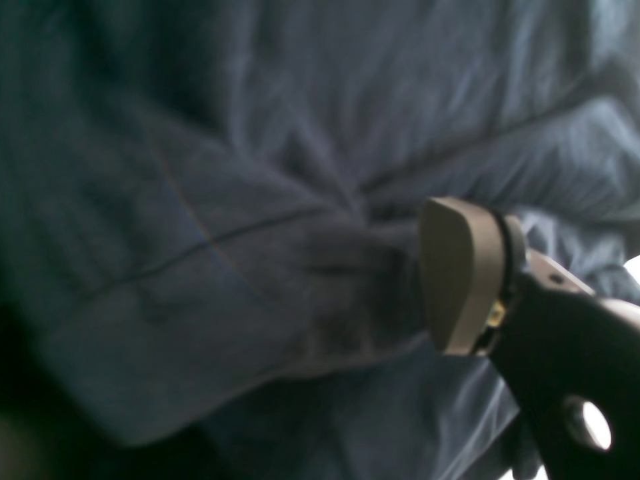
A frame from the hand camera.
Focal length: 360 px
### How far is the point at (91, 67) from where the picture was taken?
(A) 103 millimeters
(B) 22 millimeters
(C) 62 millimeters
(D) 37 millimeters
A

### Distance of the point at (252, 74) relative to the point at (36, 21)?
(A) 59 millimeters
(B) 99 millimeters
A

### What is the depth value of the point at (252, 74)?
(A) 121 millimeters
(B) 247 millimeters
(C) 173 millimeters
A

### Distance of the point at (119, 32) from the lens?
(A) 105 millimeters
(B) 151 millimeters
(C) 73 millimeters
A

### Depth to the point at (236, 63), please.
(A) 116 millimeters
(B) 242 millimeters
A

### I need to know if the point at (156, 84) is closer than 200 millimeters to the camera.
(A) Yes
(B) No
A

### How far from the point at (91, 67) is the point at (119, 32)? Measure in millimetres. No need to be exact.
13 millimeters.

### From this vantage point, how far off is the point at (36, 21)?
(A) 46 millimeters
(B) 97 millimeters
B

